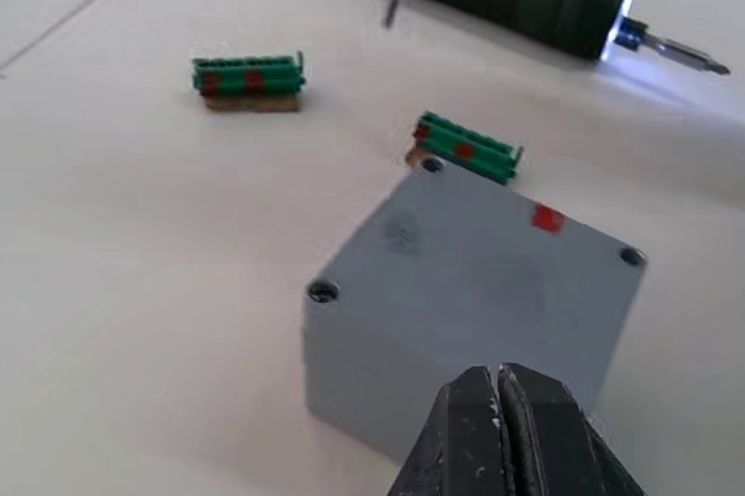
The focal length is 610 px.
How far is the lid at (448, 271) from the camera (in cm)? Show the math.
True size ≈ 6.9 cm
Edges: (355, 233), (616, 340)
Apparent size = √((616 - 355)² + (340 - 233)²) = 282 px
Depth = focal length × true size / apparent size = 610 × 6.9 / 282 = 14.9 cm
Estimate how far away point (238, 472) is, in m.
0.159
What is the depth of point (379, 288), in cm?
14.3
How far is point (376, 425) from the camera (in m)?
0.161
